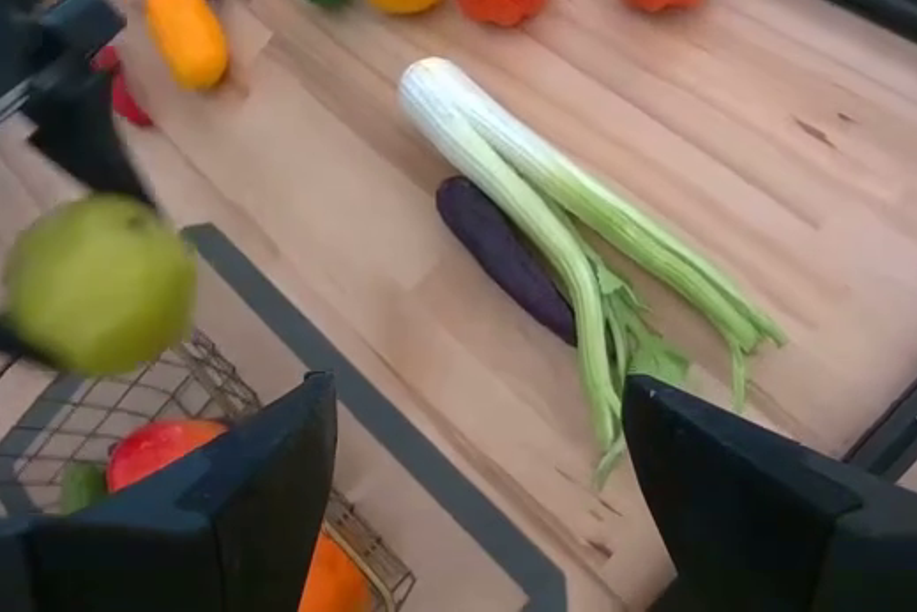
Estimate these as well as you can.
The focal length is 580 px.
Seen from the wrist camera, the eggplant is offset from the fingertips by 1.5 inches to the right.
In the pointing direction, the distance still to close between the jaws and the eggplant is 10.7 inches.
